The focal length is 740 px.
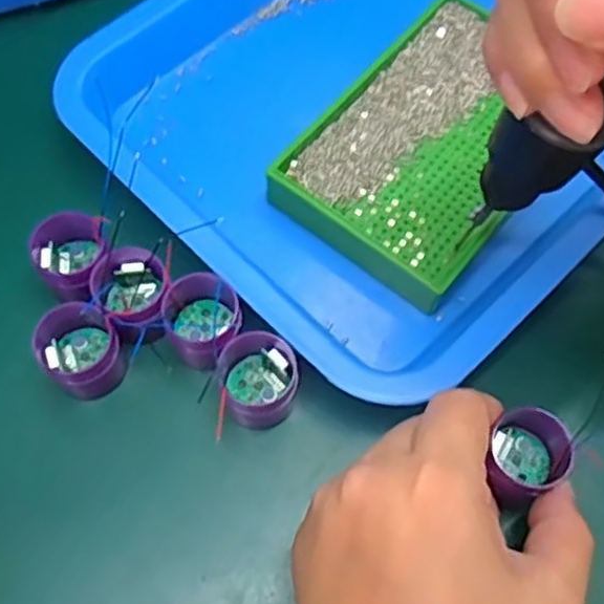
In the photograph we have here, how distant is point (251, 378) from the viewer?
0.946ft

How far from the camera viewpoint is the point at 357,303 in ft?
1.020

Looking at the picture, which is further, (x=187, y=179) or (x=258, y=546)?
(x=187, y=179)

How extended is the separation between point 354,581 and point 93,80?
0.239 meters

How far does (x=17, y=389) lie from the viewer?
0.987 feet

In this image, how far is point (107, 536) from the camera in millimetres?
278

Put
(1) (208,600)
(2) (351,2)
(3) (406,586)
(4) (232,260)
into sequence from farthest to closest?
(2) (351,2) → (4) (232,260) → (1) (208,600) → (3) (406,586)

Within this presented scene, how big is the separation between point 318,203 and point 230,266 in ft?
0.155

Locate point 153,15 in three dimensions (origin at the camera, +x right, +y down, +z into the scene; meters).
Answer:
(-0.070, -0.135, 0.351)

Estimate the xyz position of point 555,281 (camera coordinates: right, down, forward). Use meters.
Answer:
(0.102, -0.008, 0.300)

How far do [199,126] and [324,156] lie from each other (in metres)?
0.067

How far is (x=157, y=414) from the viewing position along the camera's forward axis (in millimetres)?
298

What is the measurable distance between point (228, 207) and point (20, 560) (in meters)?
0.164

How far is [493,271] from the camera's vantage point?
312 mm

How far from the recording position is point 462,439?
0.222 meters

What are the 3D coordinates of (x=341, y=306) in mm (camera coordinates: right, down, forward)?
(16, 2, 310)

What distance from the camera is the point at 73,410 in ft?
0.980

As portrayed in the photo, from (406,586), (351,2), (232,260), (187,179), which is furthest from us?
(351,2)

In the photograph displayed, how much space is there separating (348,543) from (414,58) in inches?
8.94

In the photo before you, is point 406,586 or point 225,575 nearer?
point 406,586

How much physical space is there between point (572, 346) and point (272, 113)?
0.175 meters

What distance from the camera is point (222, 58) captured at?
36.8 cm

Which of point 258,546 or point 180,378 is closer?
point 258,546
